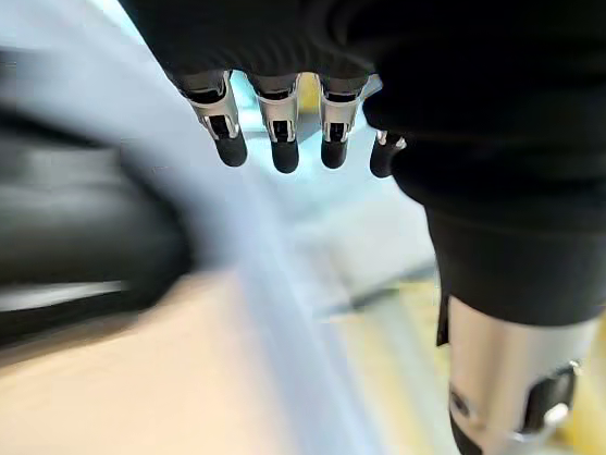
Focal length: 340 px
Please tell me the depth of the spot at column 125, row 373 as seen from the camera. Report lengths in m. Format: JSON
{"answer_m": 0.138}

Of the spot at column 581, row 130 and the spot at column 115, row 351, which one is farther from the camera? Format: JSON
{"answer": "spot at column 115, row 351"}

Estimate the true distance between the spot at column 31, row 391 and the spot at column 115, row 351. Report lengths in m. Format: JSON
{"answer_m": 0.032}

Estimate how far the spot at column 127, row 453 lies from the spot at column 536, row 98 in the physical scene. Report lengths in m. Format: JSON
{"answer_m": 0.156}

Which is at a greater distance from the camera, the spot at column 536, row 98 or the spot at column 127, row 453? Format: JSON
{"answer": "spot at column 127, row 453"}

